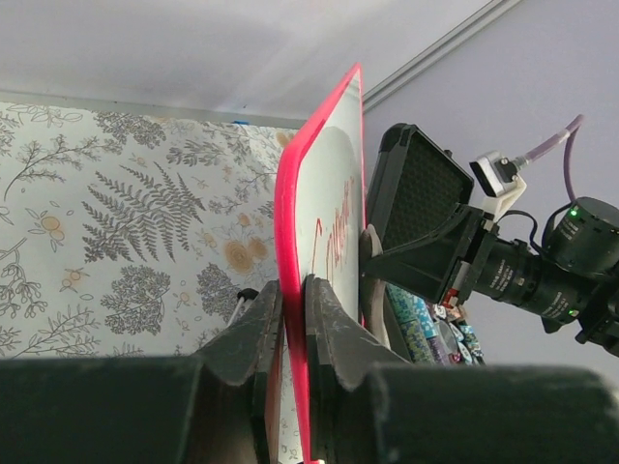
The surface at (119, 50) — depth? Tell me briefly.
Answer: I'd say 37.3 centimetres.
How much further from the lens than the surface at (598, 246) is the surface at (299, 116)? Tell me briefly.
Answer: 45.2 centimetres.
The surface at (152, 310) is how far from the camera? Tell me briefly.
Answer: Depth: 33.5 centimetres.
From this vantage point, how far off is the surface at (166, 107)? Tell me briefly.
Answer: Depth: 49.6 centimetres.
the camera and the surface at (128, 255) less than 81 centimetres apart? (Y/N)
Answer: Y.
How far is the surface at (591, 299) from me, looking through this camera? Tell me briefly.
Answer: Depth: 39.1 centimetres.
